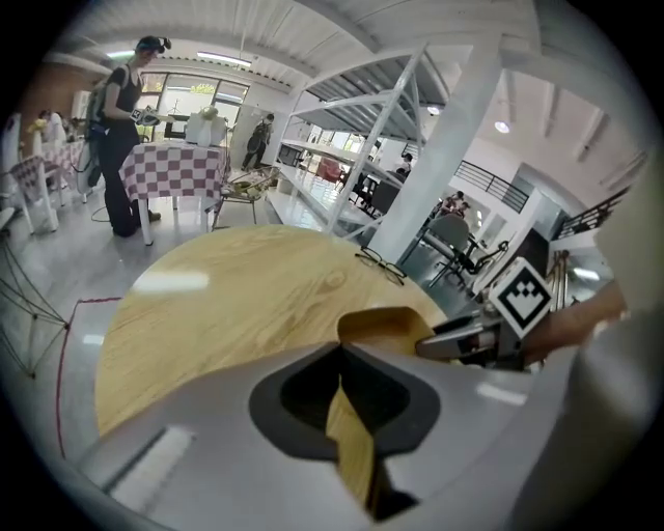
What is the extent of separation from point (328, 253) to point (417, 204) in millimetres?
967

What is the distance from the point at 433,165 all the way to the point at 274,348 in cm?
129.5

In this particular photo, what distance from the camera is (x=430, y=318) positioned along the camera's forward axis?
0.32 m

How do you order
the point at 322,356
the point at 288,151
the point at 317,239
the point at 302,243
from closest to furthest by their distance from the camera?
the point at 322,356
the point at 302,243
the point at 317,239
the point at 288,151

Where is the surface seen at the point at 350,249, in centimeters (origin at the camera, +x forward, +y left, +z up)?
(40.9, -3.9, 4.1)

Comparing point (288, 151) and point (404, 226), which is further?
point (288, 151)

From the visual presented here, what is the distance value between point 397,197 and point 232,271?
1.21m

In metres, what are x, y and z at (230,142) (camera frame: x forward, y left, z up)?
(3.274, 2.981, 3.497)

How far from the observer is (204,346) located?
0.12m

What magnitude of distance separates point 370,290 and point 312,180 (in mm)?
2072

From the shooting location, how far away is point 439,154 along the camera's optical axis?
2.695 feet

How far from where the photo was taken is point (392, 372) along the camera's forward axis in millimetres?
66

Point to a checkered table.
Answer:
(171,165)

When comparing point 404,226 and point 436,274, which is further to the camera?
point 436,274

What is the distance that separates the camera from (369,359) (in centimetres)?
7.4

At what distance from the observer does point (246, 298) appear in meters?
0.19

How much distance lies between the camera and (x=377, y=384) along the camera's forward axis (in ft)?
0.23

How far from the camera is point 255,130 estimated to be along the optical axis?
327.4 centimetres
